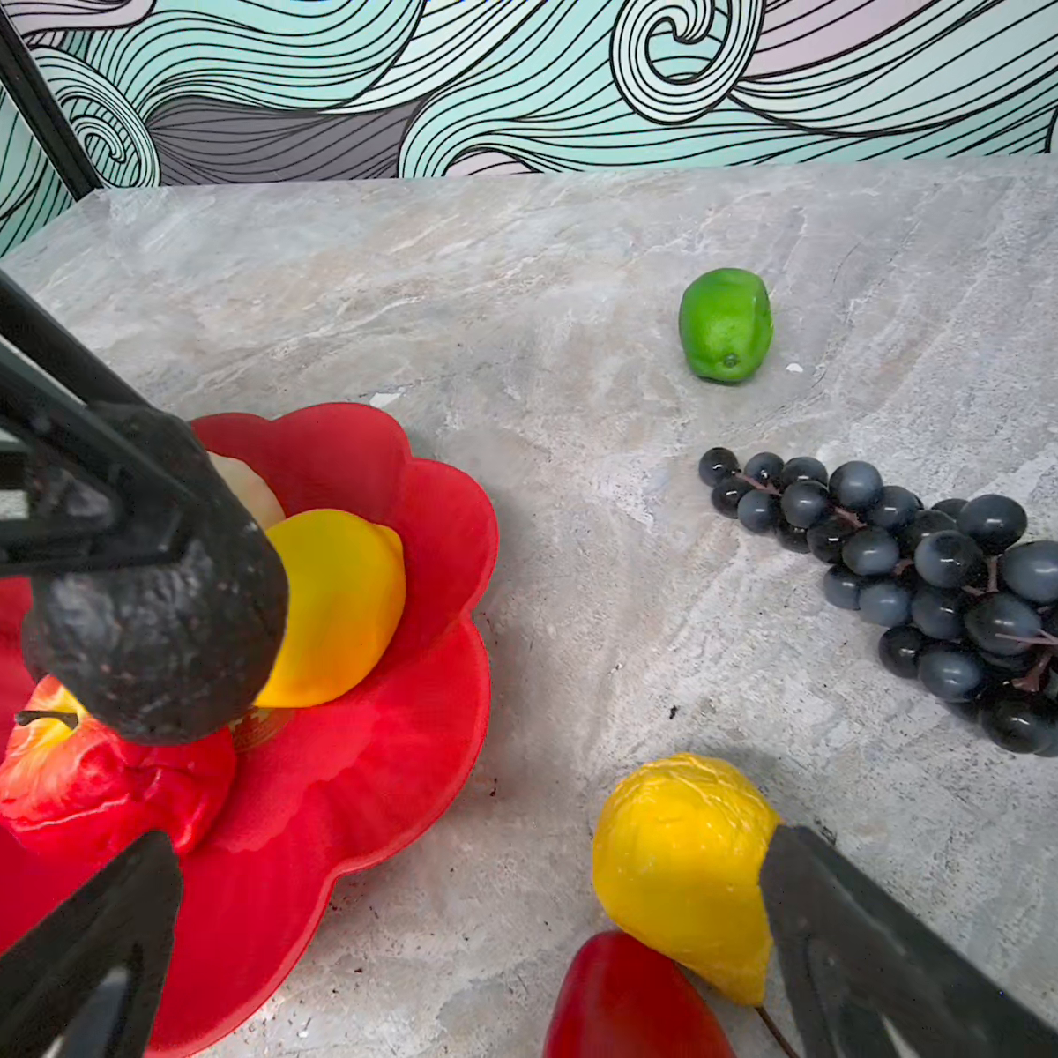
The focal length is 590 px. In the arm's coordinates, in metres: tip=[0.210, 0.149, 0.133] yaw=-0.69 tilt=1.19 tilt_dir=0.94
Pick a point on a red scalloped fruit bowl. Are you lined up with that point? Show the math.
Red scalloped fruit bowl: pixel (353, 769)
Spot straight below the gripper: (527, 968)
Error right in the picture ≈ -0.063 m
Error up in the picture ≈ 0.062 m
Picture right, in the arm's axes = (cos(yaw), sin(yaw)) = (cos(-0.69), sin(-0.69)) = (0.771, -0.637)
Picture up, in the arm's axes = (-sin(yaw), cos(yaw)) = (0.637, 0.771)
Move = error right × picture right + error up × picture up = -0.063 × (0.771, -0.637) + 0.062 × (0.637, 0.771) = (-0.009, 0.088) m
New position = tip + move = (0.210, 0.149) + (-0.009, 0.088) = (0.201, 0.237) m
Length of the move = √((-0.009)² + 0.088²) = 0.088 m
Lined up (within 0.02 m)? 0.088 ≥ 0.02, so no
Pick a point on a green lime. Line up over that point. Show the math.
Green lime: pixel (724, 302)
Spot straight below the gripper: (527, 968)
Error right in the picture ≈ 0.128 m
Error up in the picture ≈ 0.263 m
Picture right, in the arm's axes = (cos(yaw), sin(yaw)) = (cos(-0.69), sin(-0.69)) = (0.771, -0.637)
Picture up, in the arm's axes = (-sin(yaw), cos(yaw)) = (0.637, 0.771)
Move = error right × picture right + error up × picture up = 0.128 × (0.771, -0.637) + 0.263 × (0.637, 0.771) = (0.266, 0.121) m
New position = tip + move = (0.210, 0.149) + (0.266, 0.121) = (0.476, 0.270) m
Length of the move = √(0.266² + 0.121²) = 0.292 m
Lined up to begin with (within 0.02 m)? 0.292 ≥ 0.02, so no
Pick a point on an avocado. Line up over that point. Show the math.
Avocado: pixel (160, 641)
Spot straight below the gripper: (527, 968)
Error right in the picture ≈ -0.068 m
Error up in the picture ≈ 0.044 m
Picture right, in the arm's axes = (cos(yaw), sin(yaw)) = (cos(-0.69), sin(-0.69)) = (0.771, -0.637)
Picture up, in the arm's axes = (-sin(yaw), cos(yaw)) = (0.637, 0.771)
Move = error right × picture right + error up × picture up = -0.068 × (0.771, -0.637) + 0.044 × (0.637, 0.771) = (-0.024, 0.077) m
New position = tip + move = (0.210, 0.149) + (-0.024, 0.077) = (0.186, 0.226) m
Length of the move = √((-0.024)² + 0.077²) = 0.081 m
Lined up to begin with (within 0.02 m)? 0.081 ≥ 0.02, so no
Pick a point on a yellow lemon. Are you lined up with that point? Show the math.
Yellow lemon: pixel (342, 556)
Spot straight below the gripper: (527, 968)
Error right in the picture ≈ -0.060 m
Error up in the picture ≈ 0.123 m
Picture right, in the arm's axes = (cos(yaw), sin(yaw)) = (cos(-0.69), sin(-0.69)) = (0.771, -0.637)
Picture up, in the arm's axes = (-sin(yaw), cos(yaw)) = (0.637, 0.771)
Move = error right × picture right + error up × picture up = -0.060 × (0.771, -0.637) + 0.123 × (0.637, 0.771) = (0.032, 0.133) m
New position = tip + move = (0.210, 0.149) + (0.032, 0.133) = (0.242, 0.282) m
Length of the move = √(0.032² + 0.133²) = 0.137 m
Lined up (within 0.02 m)? 0.137 ≥ 0.02, so no
